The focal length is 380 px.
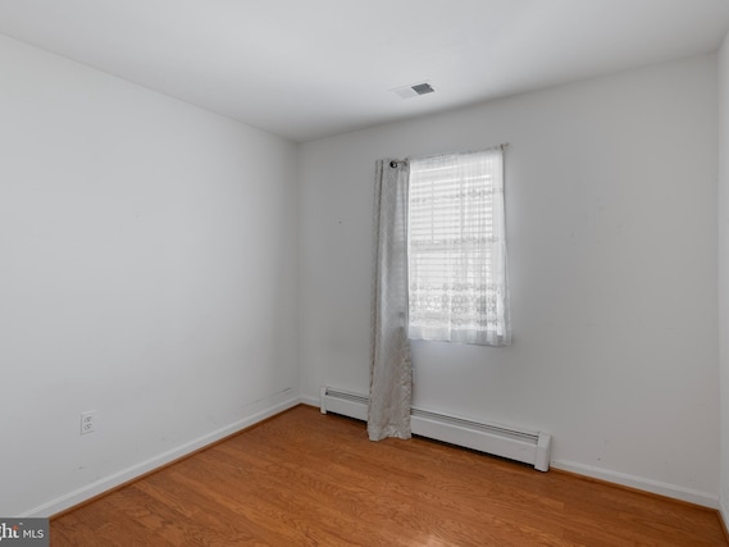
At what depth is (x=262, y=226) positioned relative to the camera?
3266mm

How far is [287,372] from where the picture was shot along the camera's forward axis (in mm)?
3525

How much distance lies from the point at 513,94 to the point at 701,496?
2.58 m

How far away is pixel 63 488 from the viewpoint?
6.80 feet

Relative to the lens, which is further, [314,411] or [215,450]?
[314,411]

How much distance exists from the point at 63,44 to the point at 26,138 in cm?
52

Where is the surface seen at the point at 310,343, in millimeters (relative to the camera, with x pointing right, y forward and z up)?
(-504, 3588, -664)

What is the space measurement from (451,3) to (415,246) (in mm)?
1569

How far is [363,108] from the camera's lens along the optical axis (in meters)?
2.79

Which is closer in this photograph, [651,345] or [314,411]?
[651,345]

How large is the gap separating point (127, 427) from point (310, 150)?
102 inches

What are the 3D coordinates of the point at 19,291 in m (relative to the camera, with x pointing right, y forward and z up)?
(-1.72, 1.93, -0.09)

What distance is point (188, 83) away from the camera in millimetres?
2415

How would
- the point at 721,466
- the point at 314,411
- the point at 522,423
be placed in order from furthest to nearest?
the point at 314,411 > the point at 522,423 > the point at 721,466

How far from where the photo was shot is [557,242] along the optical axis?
7.88ft

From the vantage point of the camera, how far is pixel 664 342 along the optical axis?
6.92 feet

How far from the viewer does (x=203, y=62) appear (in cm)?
215

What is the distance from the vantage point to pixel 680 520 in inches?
75.5

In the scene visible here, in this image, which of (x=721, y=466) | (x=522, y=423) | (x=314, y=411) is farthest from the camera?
(x=314, y=411)

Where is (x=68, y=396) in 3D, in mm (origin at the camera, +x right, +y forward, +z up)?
(-1615, 2102, -672)

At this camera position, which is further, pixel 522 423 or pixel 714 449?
pixel 522 423

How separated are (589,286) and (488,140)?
118cm

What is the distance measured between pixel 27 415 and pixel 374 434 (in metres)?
2.08
